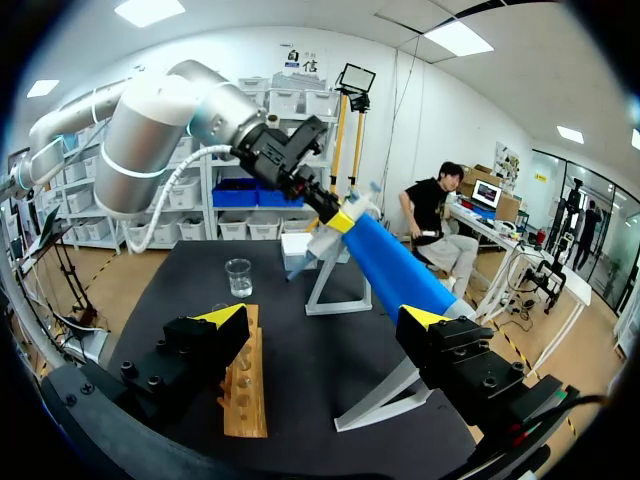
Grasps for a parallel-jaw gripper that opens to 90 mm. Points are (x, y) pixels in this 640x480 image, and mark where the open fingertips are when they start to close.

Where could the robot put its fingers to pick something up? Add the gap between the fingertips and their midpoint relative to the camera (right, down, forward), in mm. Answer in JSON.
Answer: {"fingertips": [[223, 277], [255, 273]], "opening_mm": 83, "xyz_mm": [-213, 105, 495]}

